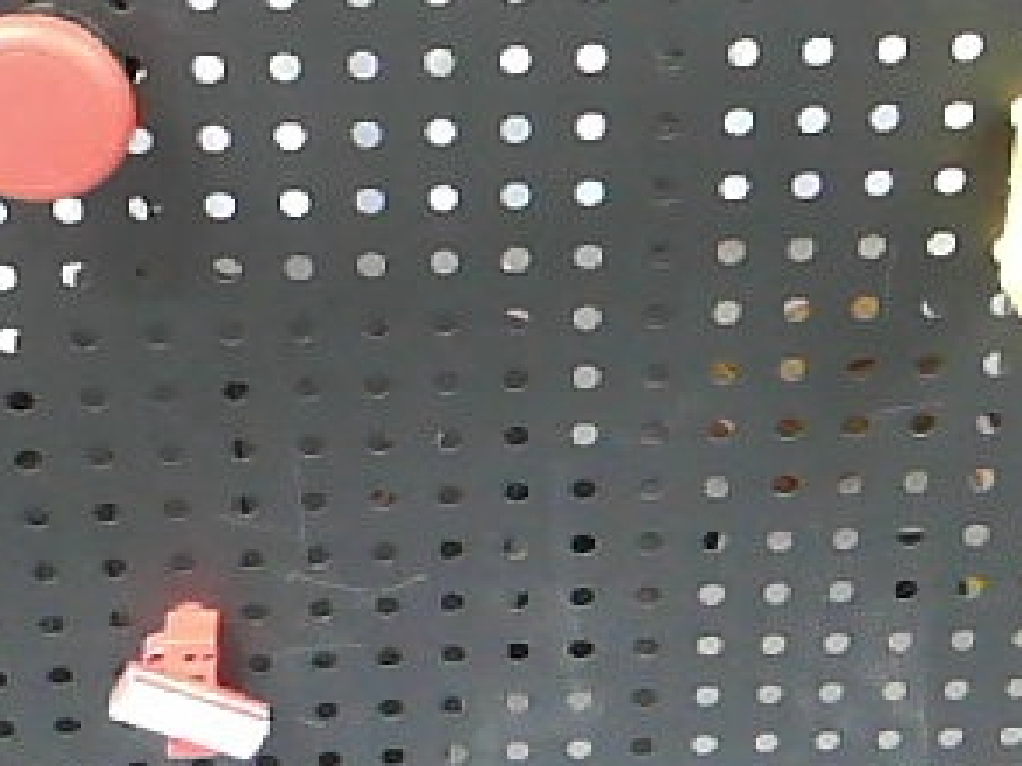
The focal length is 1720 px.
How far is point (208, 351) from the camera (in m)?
0.382
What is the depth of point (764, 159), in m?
0.370
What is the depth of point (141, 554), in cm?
40.5
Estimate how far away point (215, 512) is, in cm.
40.1
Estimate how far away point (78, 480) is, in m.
0.394
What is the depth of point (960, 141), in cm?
37.1
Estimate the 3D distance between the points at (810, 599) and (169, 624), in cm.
15.5
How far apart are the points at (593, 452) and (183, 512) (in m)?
0.096
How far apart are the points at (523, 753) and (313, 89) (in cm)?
18.8
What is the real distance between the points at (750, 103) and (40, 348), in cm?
16.4
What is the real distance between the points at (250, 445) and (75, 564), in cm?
5.4
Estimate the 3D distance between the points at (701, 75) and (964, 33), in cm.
5.5
